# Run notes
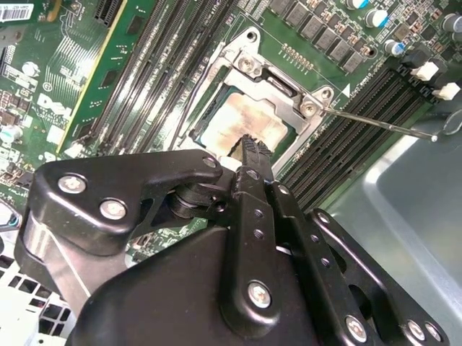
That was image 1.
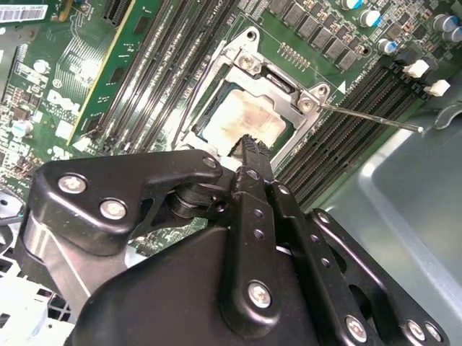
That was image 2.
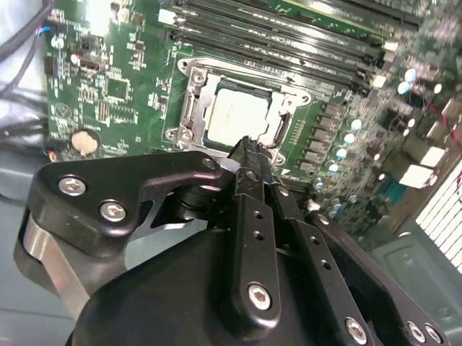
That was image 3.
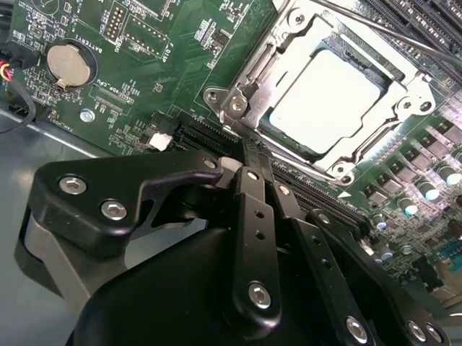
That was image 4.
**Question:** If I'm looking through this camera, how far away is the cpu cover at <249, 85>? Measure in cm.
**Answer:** 13.8 cm

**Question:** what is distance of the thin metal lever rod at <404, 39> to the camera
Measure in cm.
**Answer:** 12.7 cm

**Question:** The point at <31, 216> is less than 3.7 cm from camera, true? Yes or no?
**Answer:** No

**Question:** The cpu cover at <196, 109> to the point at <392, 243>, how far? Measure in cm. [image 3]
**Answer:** 19.3 cm

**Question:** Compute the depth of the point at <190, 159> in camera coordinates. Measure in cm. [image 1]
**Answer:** 10.8 cm

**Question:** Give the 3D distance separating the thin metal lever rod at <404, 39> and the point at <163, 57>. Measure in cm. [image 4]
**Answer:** 11.0 cm

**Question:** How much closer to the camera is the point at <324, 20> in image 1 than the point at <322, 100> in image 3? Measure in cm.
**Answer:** 7.0 cm

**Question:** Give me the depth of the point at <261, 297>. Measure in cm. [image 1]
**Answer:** 6.2 cm

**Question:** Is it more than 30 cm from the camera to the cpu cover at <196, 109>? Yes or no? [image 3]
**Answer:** No

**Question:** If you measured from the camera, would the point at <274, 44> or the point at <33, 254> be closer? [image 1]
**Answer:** The point at <33, 254>

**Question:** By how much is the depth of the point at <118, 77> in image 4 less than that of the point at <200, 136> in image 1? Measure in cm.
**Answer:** 3.4 cm

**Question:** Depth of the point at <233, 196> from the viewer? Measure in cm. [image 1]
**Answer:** 10.3 cm

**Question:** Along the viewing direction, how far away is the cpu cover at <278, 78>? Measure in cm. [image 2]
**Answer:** 17.2 cm

